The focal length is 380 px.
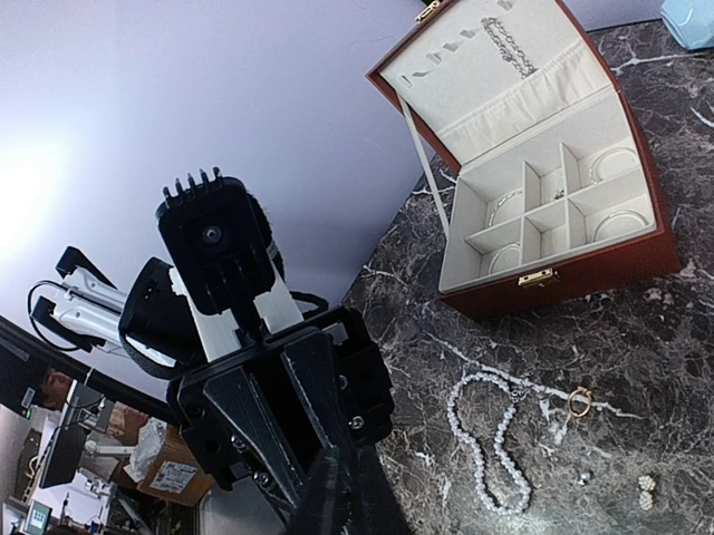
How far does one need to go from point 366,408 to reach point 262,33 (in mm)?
649

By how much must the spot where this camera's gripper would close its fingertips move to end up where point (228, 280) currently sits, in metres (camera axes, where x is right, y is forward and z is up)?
(-0.046, 0.050, 0.047)

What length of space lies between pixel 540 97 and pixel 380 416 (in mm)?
357

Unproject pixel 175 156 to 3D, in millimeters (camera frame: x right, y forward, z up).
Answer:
(-295, 598, 193)

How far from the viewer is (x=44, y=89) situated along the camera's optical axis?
47.9cm

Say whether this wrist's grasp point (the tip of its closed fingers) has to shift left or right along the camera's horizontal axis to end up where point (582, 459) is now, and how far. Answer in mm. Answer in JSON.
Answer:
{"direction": "right", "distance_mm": 177}

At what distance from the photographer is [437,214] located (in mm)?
572

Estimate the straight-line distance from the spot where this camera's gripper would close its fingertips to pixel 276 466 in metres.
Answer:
0.031

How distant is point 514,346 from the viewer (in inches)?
13.37

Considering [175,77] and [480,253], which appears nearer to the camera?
[480,253]

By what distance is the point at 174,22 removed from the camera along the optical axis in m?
0.525

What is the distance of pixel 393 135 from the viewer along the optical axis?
70.2 centimetres

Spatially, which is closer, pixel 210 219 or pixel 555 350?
pixel 210 219

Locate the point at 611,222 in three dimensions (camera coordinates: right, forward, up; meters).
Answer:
(0.247, 0.295, 0.043)

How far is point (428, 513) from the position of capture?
312 millimetres

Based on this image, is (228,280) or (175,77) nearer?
(228,280)

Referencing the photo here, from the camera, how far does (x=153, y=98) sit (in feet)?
1.824

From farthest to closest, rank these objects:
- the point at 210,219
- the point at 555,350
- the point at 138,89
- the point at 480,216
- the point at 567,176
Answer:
the point at 138,89 → the point at 480,216 → the point at 567,176 → the point at 555,350 → the point at 210,219

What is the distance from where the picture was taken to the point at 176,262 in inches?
5.24

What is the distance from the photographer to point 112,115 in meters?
0.540

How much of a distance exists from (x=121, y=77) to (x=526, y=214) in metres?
0.657

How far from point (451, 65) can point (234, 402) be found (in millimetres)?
396

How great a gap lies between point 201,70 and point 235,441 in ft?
2.057

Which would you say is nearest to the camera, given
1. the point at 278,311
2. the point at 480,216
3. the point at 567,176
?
the point at 278,311

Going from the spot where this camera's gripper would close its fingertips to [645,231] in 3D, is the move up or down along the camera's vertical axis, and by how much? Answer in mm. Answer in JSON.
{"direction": "up", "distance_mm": 78}

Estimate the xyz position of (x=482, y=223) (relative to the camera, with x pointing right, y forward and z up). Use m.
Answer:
(0.166, 0.444, 0.055)

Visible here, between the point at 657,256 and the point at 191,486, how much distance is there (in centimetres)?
97.5
